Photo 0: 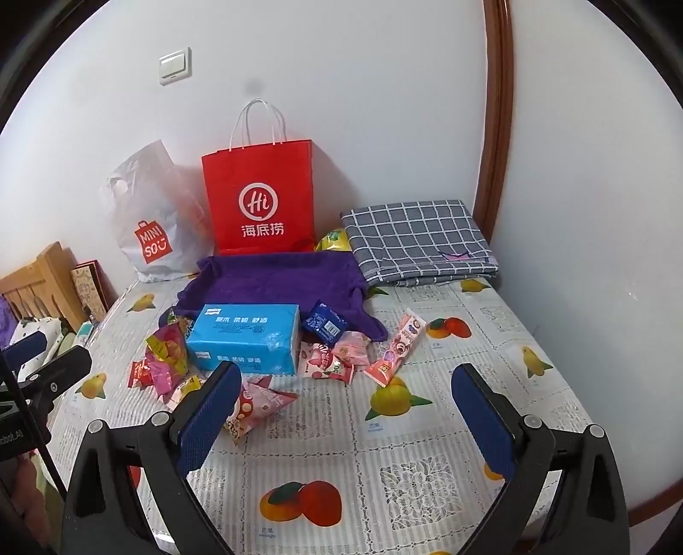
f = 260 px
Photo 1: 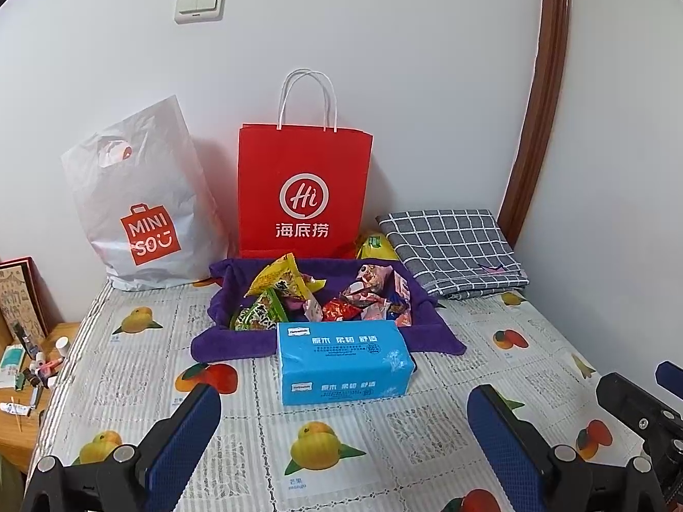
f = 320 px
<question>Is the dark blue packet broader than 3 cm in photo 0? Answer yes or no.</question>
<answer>yes</answer>
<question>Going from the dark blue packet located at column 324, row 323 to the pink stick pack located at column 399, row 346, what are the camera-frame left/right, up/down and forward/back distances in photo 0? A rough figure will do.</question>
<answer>10 cm to the right; 3 cm down; 2 cm back</answer>
